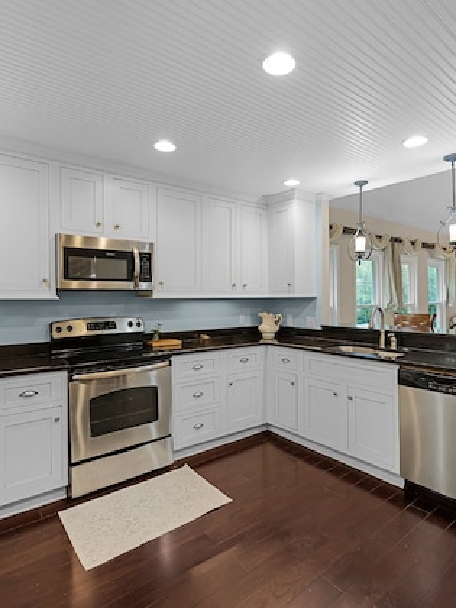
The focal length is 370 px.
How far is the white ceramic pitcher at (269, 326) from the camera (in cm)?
400.8
